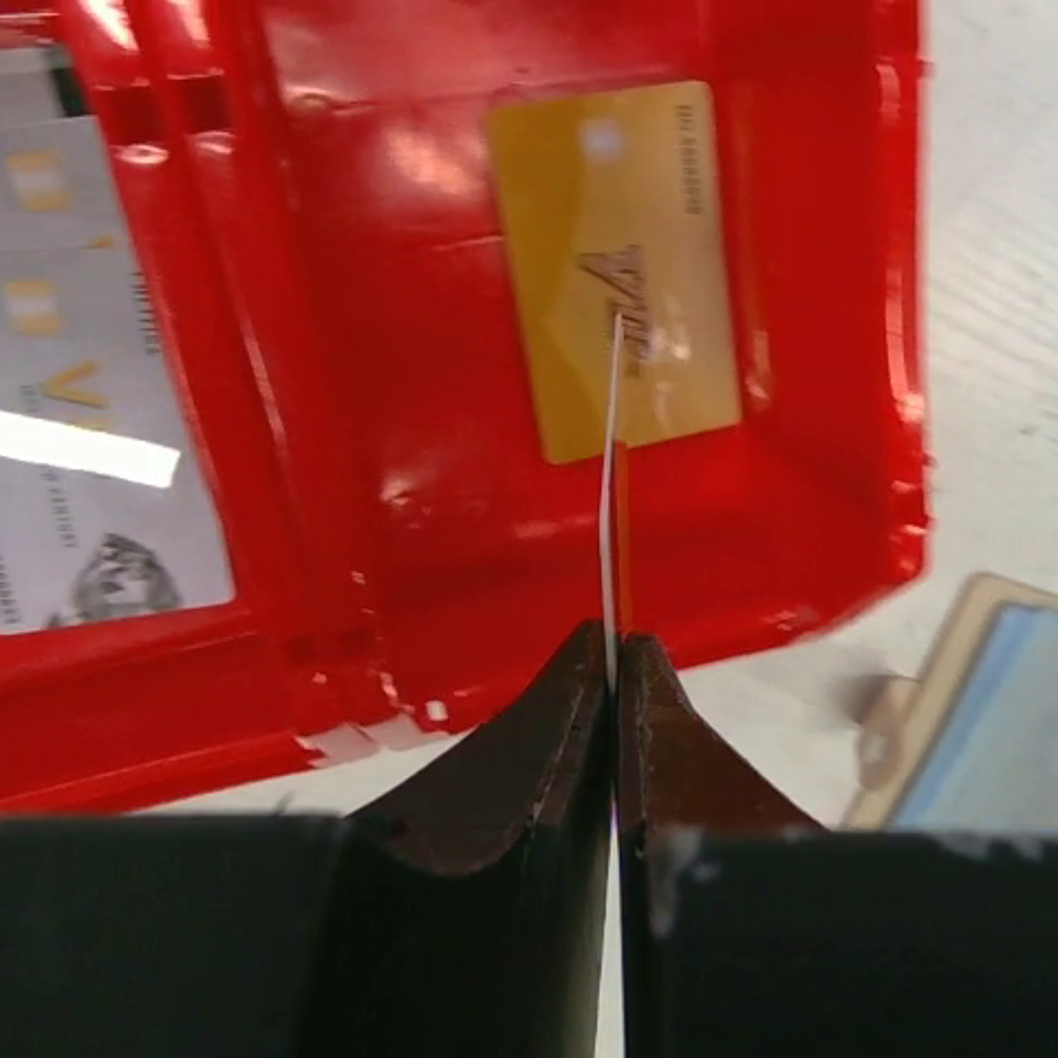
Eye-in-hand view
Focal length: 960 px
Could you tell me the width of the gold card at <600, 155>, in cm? about 5 cm
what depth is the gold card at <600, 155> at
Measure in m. about 0.22 m
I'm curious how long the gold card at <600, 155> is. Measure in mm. about 84 mm
